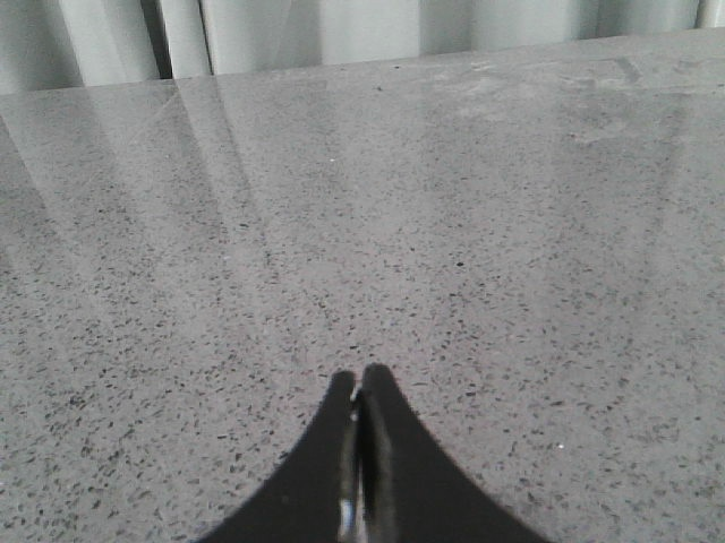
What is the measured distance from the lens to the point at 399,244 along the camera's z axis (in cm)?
28.4

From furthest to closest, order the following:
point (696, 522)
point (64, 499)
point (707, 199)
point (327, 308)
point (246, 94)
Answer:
point (246, 94) → point (707, 199) → point (327, 308) → point (64, 499) → point (696, 522)

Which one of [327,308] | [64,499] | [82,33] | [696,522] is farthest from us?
[82,33]

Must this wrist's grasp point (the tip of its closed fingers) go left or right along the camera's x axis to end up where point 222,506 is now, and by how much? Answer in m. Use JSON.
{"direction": "left", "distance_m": 0.043}

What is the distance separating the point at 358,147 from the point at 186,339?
215mm

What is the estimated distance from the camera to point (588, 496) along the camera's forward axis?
15.9 cm

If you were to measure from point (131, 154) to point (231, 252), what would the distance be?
190 millimetres

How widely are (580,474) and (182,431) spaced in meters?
0.13

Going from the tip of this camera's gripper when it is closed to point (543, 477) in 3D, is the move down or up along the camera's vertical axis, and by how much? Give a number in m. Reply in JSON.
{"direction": "down", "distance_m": 0.033}

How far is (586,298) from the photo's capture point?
234 millimetres

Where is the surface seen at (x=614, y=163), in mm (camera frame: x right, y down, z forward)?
(155, -58, 340)

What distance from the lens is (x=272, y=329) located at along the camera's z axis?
23.5 centimetres

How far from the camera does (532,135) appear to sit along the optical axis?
1.282 feet

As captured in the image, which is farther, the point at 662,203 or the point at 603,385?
the point at 662,203

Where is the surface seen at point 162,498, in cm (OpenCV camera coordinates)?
(-6.0, 7.3, 17.1)

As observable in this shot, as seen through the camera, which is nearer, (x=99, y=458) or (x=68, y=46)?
(x=99, y=458)

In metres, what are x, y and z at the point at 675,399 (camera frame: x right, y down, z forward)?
(0.104, 0.047, 0.185)

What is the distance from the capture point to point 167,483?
6.91 inches

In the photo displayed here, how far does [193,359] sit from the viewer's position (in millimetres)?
224

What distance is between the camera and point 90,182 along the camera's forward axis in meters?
0.39

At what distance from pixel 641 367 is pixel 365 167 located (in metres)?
0.22

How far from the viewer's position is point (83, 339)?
0.24 m

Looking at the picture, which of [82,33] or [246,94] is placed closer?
[246,94]

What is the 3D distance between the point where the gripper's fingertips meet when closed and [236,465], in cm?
8.2

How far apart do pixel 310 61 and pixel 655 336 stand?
0.50 m

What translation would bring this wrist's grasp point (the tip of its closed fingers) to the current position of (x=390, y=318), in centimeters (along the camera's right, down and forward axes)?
(1.0, -0.7, 11.8)

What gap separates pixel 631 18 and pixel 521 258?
47.8 centimetres
